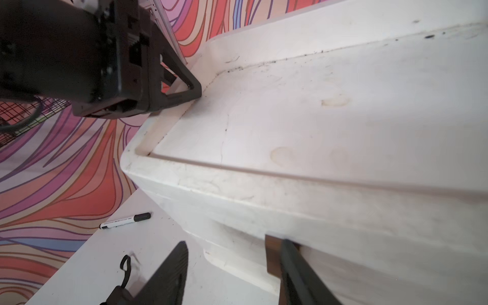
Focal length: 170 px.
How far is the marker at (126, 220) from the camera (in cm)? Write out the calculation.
Real span ≈ 14.1 cm
Endpoints: (99, 227), (151, 214)
Span in pixels = √((151 − 99)² + (227 − 214)²) = 54 px
Distance from the camera = focal length × real span ÷ span in pixels = 170 × 14.1 ÷ 54 = 44.4 cm
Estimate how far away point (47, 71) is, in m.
0.10
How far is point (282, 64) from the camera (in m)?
0.18
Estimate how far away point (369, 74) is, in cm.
12.5
